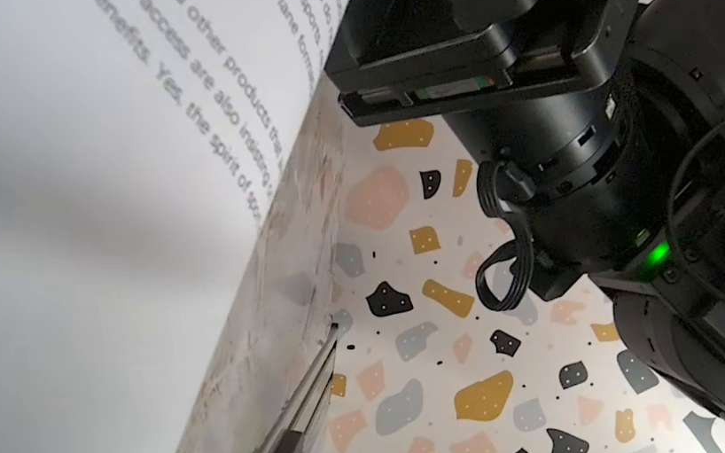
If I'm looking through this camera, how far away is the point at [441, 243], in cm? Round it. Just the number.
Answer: 55
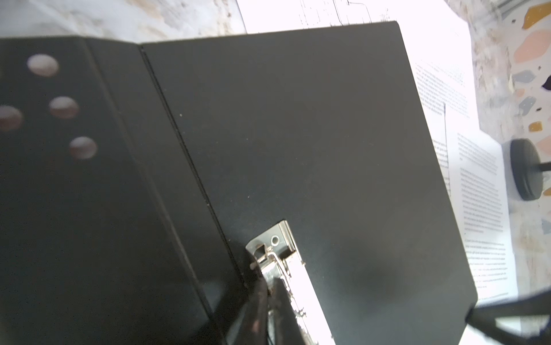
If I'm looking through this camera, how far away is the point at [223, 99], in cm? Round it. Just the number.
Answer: 10
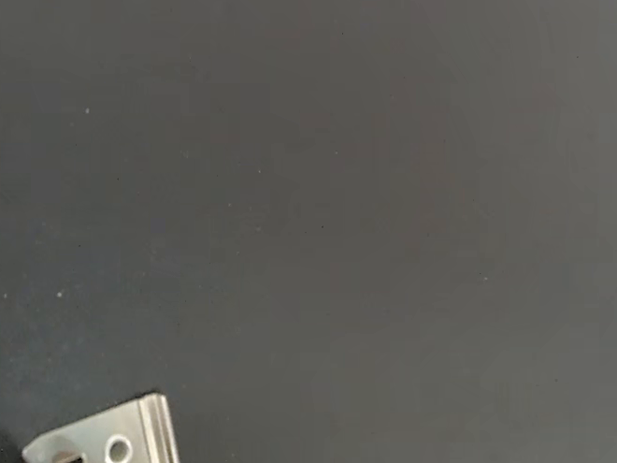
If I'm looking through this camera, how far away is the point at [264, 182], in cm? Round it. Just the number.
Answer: 13
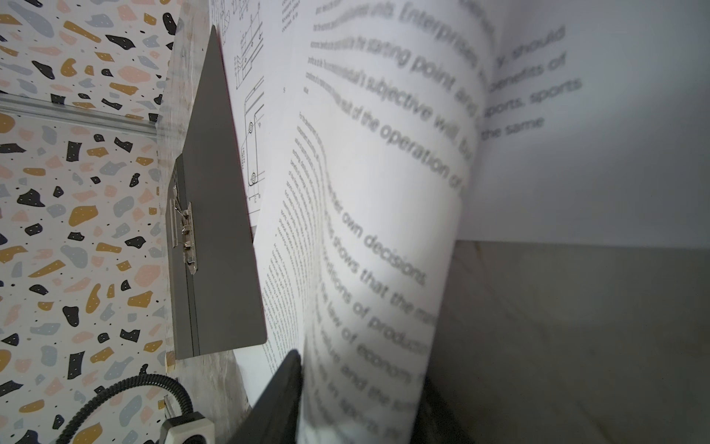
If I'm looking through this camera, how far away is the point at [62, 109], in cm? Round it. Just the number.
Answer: 63
